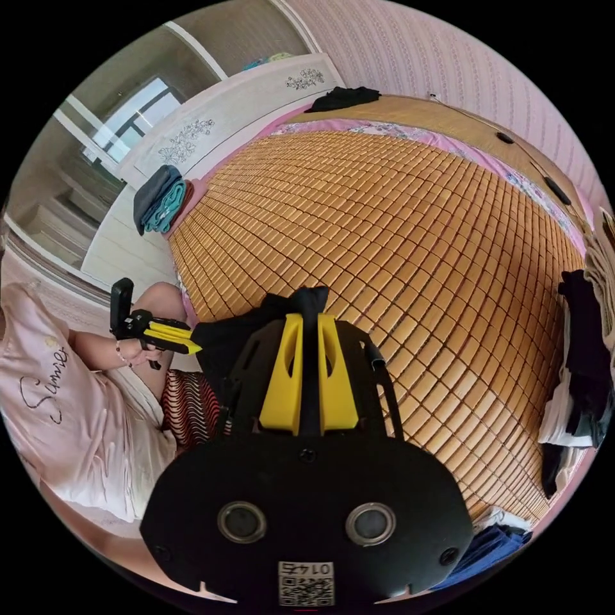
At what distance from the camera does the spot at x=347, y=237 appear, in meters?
0.32m.

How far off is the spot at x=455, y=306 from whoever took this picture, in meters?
0.22m.

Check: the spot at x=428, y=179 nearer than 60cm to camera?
Yes.

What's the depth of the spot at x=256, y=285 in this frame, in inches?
14in.

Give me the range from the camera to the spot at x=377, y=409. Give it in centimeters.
6cm.

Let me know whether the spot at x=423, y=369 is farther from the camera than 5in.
Yes.

